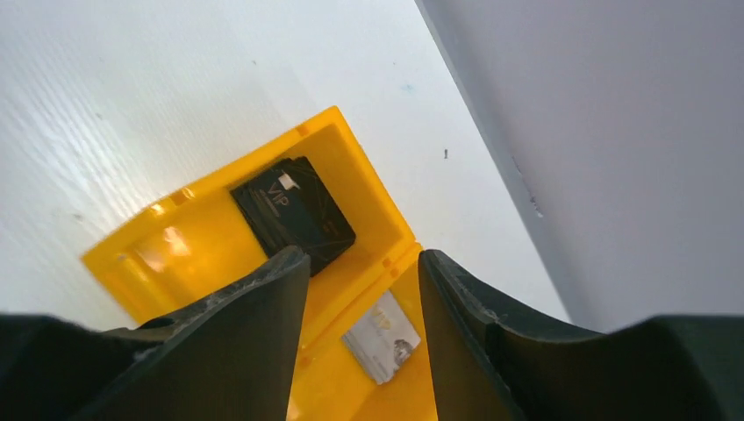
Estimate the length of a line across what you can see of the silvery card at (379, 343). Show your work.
Physical size: about 5.8 cm
Edge pixels: (360, 363), (406, 316)
Size in the image = sqrt((406 - 360)^2 + (363 - 316)^2) = 66 px
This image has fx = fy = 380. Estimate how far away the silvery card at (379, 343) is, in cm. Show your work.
Distance = focal length * physical size / size in the image = 380 * 5.8 / 66 = 33.4 cm
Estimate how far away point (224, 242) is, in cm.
28.3
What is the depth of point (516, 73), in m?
0.440
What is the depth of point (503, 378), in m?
0.063
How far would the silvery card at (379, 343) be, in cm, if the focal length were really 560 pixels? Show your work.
Distance = focal length * physical size / size in the image = 560 * 5.8 / 66 = 49.2 cm
